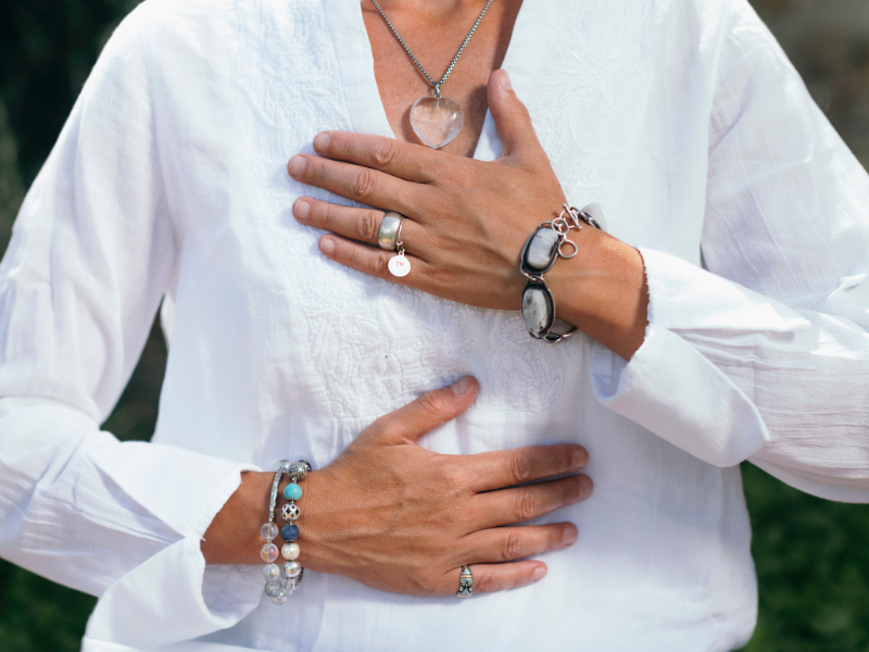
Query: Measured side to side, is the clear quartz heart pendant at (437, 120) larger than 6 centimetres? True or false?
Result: False
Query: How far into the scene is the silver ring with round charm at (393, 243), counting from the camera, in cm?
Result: The camera is 62.8 centimetres from the silver ring with round charm at (393, 243).
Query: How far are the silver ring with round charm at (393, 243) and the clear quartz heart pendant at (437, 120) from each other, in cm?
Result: Approximately 8.4 centimetres.
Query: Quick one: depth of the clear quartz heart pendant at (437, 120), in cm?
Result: Maybe 65.8 centimetres.
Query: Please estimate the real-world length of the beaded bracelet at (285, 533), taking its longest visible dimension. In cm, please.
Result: I'd say 8.0 centimetres.
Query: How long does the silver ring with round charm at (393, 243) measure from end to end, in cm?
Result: I'd say 3.6 centimetres.
